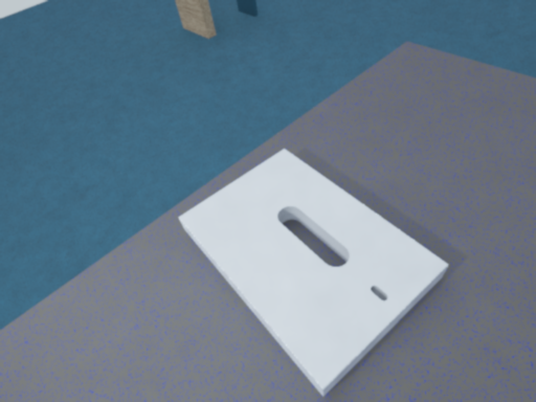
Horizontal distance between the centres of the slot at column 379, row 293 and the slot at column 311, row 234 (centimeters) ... 8
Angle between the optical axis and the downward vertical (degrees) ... 41
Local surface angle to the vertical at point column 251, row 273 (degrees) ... 90
